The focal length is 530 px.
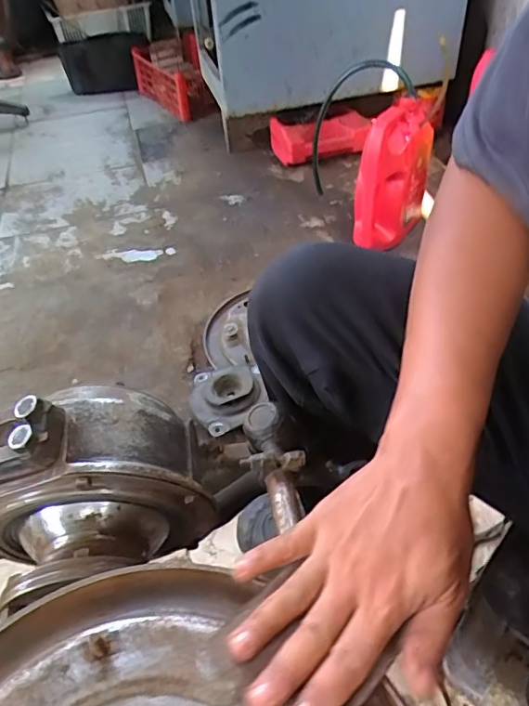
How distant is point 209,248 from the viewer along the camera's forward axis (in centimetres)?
125.7

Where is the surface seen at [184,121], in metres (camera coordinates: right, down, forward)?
(-0.277, -0.800, 1.845)

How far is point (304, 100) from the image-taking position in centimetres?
137.6

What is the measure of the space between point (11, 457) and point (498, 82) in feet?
1.307

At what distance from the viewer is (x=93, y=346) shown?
1.061 meters

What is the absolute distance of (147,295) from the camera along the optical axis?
1.131m

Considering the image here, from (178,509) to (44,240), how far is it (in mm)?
1101

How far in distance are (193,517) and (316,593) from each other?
0.513ft

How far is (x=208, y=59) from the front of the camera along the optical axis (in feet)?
5.057

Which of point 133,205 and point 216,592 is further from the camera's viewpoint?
point 133,205

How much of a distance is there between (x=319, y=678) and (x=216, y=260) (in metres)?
1.023

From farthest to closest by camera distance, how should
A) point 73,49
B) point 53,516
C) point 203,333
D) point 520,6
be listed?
point 73,49 → point 520,6 → point 203,333 → point 53,516

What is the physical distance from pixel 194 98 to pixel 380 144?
2.903ft

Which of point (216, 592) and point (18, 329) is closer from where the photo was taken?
point (216, 592)

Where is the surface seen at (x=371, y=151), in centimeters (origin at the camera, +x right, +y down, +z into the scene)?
(20.9, -39.1, 103.9)

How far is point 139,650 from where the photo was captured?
0.309m

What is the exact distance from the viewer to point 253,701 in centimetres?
28.3

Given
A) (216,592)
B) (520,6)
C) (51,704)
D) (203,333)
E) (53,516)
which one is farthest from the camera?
(520,6)

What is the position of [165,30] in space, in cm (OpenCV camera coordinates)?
(-41.2, -134.6, 222.8)

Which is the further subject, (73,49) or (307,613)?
(73,49)

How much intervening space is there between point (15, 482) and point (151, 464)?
9.7 centimetres

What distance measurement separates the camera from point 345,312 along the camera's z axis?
1.423 ft

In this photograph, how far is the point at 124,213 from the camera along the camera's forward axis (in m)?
1.388
